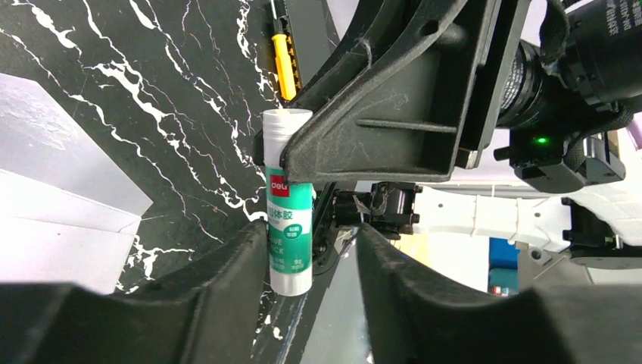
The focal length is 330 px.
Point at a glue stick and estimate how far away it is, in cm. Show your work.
Location: (288, 196)
Opposite edges: (267, 203), (312, 202)
Apparent size = √((312 − 267)² + (203 − 202)²) = 45 px
Actual size ≈ 1.8 cm
Depth = focal length × actual size / apparent size = 330 × 1.8 / 45 = 13.2 cm
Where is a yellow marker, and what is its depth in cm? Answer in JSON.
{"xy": [279, 39], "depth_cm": 42.1}
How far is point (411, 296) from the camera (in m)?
0.064
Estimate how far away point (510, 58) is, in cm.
14.5
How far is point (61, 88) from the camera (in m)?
0.225
